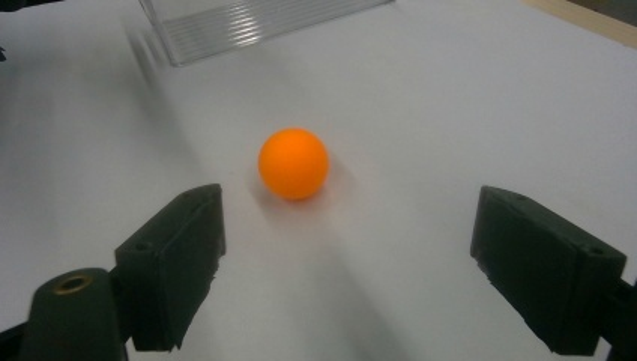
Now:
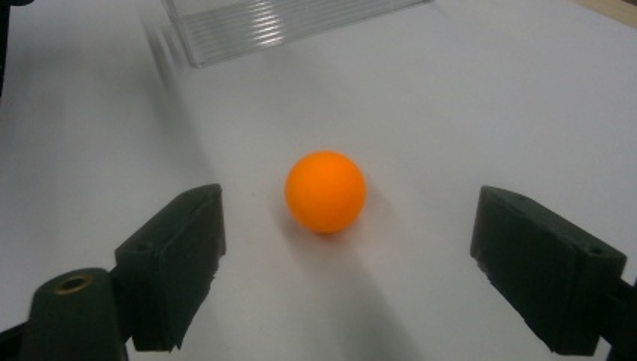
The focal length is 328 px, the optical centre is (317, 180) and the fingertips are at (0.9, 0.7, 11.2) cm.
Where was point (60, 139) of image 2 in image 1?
[51, 135]
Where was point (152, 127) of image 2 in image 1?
[138, 122]
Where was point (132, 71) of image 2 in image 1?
[117, 72]
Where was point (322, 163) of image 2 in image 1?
[290, 138]
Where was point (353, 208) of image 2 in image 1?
[319, 176]
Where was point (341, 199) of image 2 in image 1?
[308, 168]
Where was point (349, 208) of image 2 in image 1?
[315, 176]
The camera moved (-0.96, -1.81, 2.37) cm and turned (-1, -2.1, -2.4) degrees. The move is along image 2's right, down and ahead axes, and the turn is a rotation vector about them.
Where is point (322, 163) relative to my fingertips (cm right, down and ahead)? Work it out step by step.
Match in image 1: (290, 138)
Lens distortion: small
Corrected for the turn = (290, 138) rotated by (1, 2.1, 2.4) degrees = (304, 131)
Parallax in y = 131 - 163 = -32 px
Pixels from centre = 131 - 180 = -49 px
Depth = (focal length * move down - pixels from centre * move ahead) / parallax = (328 * (-1.81) - (-49) * 2.37) / (-32) = (-593.68 - (-116.13)) / (-32) = -477.55 / (-32) = 14.9 cm
Right of the camera = (x - centre x) * depth / focal length = (322 - 317) * 14.9 / 328 = 0.2 cm
Down from the camera = (y - centre y) * depth / focal length = (163 - 180) * 14.9 / 328 = -0.8 cm
Offset = (right, down, depth) - fingertips = (0.2, -0.8, 14.9) - (0.9, 0.7, 11.2) = (-0.7, -1.5, 3.7) cm
If I closed now, would that point be between the fingertips? no
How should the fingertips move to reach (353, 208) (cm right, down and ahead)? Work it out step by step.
Match in image 1: (319, 176)
Lens distortion: small
Corrected for the turn = (319, 176) rotated by (1, 2.1, 2.4) degrees = (331, 171)
Parallax in y = 171 - 208 = -37 px
Pixels from centre = 171 - 180 = -9 px
Depth = (focal length * move down - pixels from centre * move ahead) / parallax = (328 * (-1.81) - (-9) * 2.37) / (-37) = (-593.68 - (-21.33)) / (-37) = -572.35 / (-37) = 15.5 cm
Right of the camera = (x - centre x) * depth / focal length = (353 - 317) * 15.5 / 328 = 1.7 cm
Down from the camera = (y - centre y) * depth / focal length = (208 - 180) * 15.5 / 328 = 1.3 cm
Offset = (right, down, depth) - fingertips = (1.7, 1.3, 15.5) - (0.9, 0.7, 11.2) = (0.8, 0.6, 4.3) cm
If I closed now, would that point be between the fingertips? no
